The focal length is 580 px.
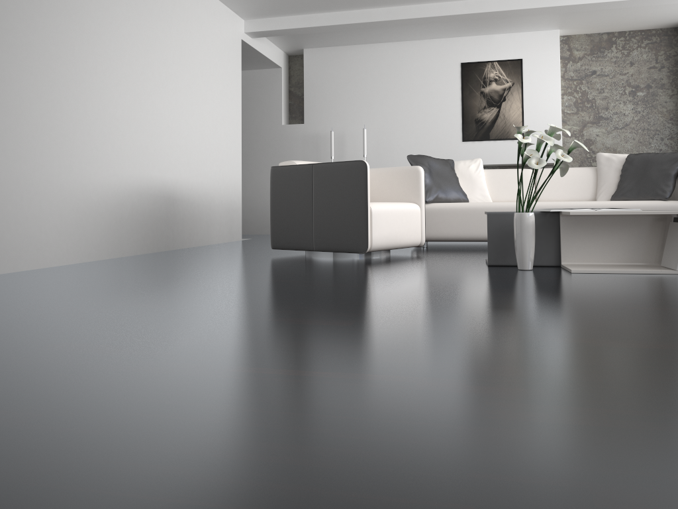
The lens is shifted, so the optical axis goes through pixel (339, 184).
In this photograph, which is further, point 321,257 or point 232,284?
point 321,257

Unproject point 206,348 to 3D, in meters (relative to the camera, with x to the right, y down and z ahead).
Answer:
(-0.33, 0.41, 1.44)

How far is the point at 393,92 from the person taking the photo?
7.57 meters

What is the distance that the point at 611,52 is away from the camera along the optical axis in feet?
23.7

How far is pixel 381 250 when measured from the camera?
156 inches

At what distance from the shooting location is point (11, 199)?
3.29 meters

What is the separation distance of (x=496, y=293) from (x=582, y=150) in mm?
5567

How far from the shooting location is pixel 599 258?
3.24 m

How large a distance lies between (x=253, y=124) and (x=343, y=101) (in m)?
1.29

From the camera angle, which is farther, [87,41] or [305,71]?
[305,71]

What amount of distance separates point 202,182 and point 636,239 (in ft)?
12.5

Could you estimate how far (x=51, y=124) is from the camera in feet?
11.9

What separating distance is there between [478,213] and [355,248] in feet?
4.94

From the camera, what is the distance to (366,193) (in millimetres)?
3786

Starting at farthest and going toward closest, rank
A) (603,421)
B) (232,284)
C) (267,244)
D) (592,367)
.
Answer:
(267,244), (232,284), (592,367), (603,421)

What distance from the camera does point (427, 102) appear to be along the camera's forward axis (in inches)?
294

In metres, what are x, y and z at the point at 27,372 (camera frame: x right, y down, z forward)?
(-0.66, 0.40, 1.24)

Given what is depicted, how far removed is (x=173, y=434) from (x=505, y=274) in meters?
2.37

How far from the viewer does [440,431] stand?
895mm

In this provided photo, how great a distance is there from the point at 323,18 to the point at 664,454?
19.9 feet

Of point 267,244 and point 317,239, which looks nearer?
point 317,239

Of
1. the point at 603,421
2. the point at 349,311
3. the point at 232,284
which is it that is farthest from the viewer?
the point at 232,284

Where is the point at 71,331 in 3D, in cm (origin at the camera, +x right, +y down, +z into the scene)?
(-76, 42, 166)
